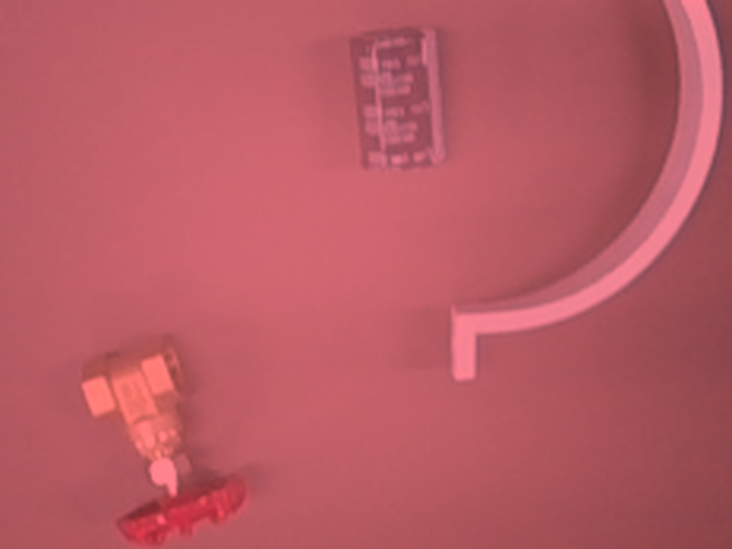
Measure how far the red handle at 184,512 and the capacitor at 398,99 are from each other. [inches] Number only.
6.8

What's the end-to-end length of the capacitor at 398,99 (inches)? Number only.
1.8

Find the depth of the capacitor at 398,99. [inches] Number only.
16.5

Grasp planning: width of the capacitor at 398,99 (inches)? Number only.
1.2

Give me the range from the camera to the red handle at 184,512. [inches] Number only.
18.3

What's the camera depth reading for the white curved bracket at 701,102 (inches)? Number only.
16.5

